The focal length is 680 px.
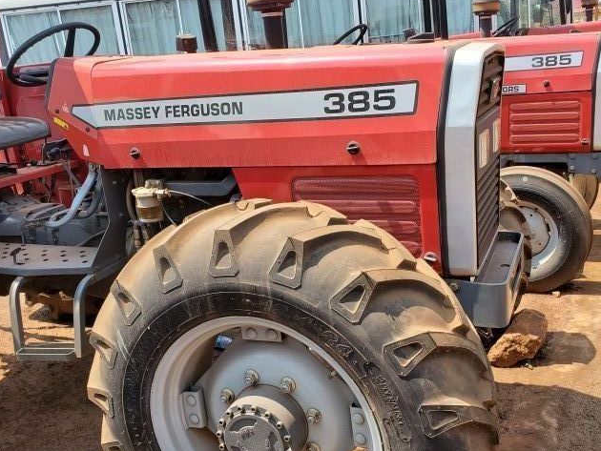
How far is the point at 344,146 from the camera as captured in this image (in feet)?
7.78

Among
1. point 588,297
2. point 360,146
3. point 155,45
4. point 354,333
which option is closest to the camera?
point 354,333

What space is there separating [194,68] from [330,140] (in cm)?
59

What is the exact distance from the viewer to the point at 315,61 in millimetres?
2372

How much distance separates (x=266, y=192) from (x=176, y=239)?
0.53 m

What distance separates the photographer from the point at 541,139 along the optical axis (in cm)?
519

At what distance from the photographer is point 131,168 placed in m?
2.79

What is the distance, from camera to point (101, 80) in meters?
2.73

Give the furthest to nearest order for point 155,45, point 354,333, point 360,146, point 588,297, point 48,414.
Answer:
point 155,45 > point 588,297 > point 48,414 > point 360,146 > point 354,333

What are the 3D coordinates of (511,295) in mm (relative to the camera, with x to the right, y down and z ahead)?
(776, 256, 2486)

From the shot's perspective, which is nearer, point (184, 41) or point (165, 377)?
point (165, 377)

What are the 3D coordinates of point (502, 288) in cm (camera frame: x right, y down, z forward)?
(68, 21, 230)

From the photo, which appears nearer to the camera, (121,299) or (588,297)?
(121,299)

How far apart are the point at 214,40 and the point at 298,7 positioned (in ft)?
31.1

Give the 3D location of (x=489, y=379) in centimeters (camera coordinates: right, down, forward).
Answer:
(56, 45, 199)

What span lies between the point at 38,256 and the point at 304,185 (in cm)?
137

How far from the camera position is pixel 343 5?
39.3 ft

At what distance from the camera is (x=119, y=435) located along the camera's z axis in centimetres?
222

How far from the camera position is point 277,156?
2.48 m

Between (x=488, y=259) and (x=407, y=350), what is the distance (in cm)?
104

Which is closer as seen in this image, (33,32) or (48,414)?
(48,414)

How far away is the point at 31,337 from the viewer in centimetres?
437

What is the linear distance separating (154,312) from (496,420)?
1058 mm
